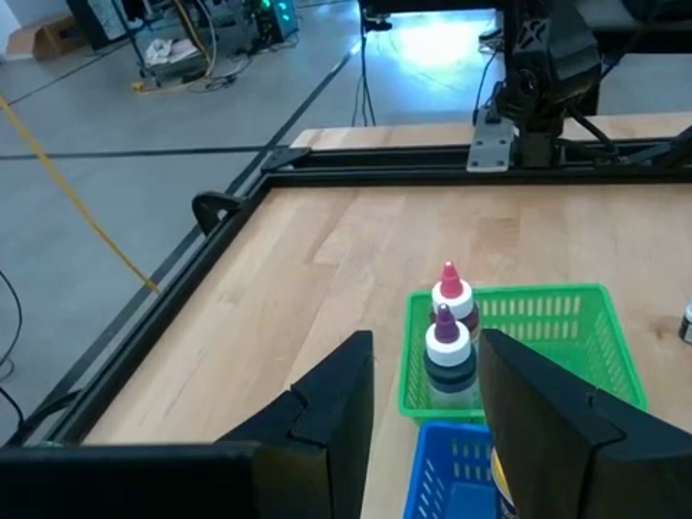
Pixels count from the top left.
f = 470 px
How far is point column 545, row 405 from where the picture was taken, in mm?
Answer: ~69 millimeters
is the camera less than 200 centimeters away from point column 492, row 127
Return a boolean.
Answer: True
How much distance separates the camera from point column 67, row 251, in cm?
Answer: ~236.2 centimeters
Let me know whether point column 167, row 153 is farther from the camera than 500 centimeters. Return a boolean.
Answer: False
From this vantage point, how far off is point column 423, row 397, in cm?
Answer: ~31.7 centimeters
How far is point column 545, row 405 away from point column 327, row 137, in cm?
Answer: ~70.3 centimeters
